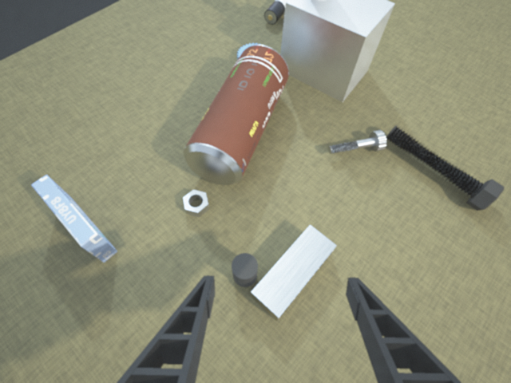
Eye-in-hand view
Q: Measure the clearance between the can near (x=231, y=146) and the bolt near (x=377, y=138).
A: About 61 mm.
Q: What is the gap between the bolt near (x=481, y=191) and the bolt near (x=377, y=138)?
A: About 5 mm.
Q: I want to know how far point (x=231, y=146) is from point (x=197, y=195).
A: About 55 mm.
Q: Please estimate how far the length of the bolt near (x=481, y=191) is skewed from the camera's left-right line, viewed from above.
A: About 45 degrees.
